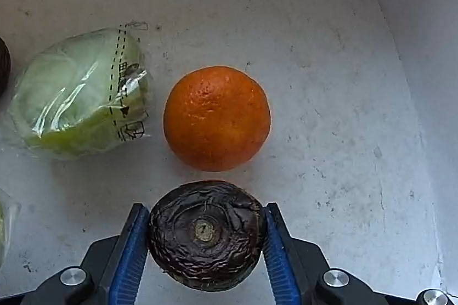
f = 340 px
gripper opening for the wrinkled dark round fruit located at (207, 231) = 1.5 inches
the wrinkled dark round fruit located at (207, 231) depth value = 4.1 inches
